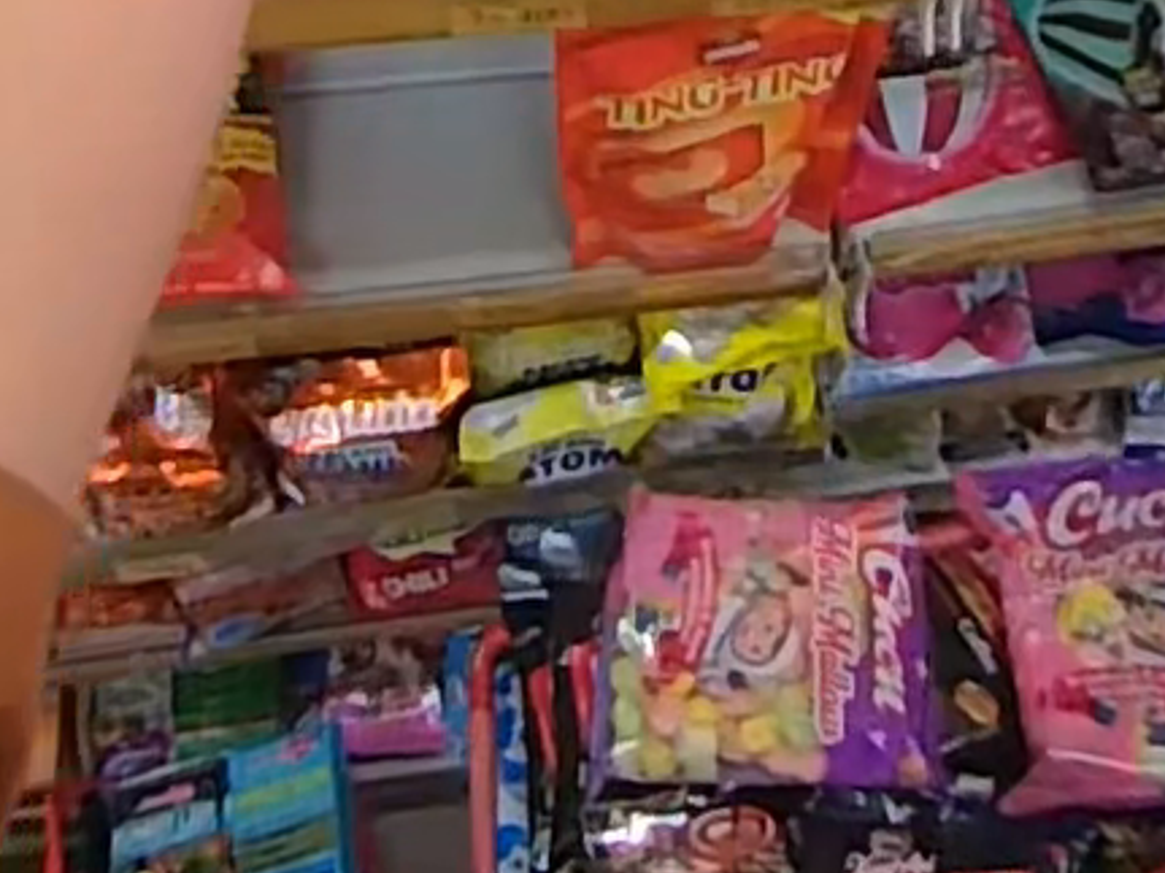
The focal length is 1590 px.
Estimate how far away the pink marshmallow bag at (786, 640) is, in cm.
75.3
